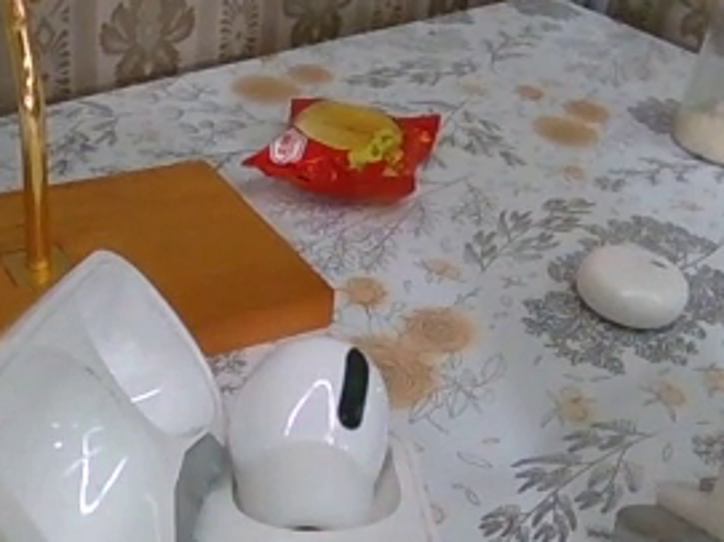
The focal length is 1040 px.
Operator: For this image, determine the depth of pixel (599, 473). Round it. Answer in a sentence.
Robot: The scene depth at pixel (599, 473) is 39 cm.
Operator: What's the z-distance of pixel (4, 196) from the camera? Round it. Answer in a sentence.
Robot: The camera is separated from pixel (4, 196) by 45 cm.
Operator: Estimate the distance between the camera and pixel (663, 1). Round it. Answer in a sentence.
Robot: From the viewpoint of this photo, pixel (663, 1) is 87 cm away.
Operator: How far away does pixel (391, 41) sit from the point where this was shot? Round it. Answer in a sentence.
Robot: Pixel (391, 41) is at a depth of 73 cm.
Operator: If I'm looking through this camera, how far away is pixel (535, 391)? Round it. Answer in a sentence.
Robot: From the viewpoint of this photo, pixel (535, 391) is 42 cm away.
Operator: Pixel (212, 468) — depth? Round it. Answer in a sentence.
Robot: The distance between the lens and pixel (212, 468) is 9 cm.
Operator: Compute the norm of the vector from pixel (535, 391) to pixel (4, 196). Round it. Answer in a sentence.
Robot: Going straight from pixel (535, 391) to pixel (4, 196) covers 24 cm.
